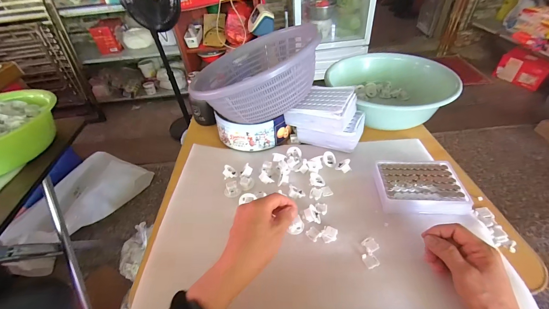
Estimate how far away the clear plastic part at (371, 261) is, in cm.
35.8
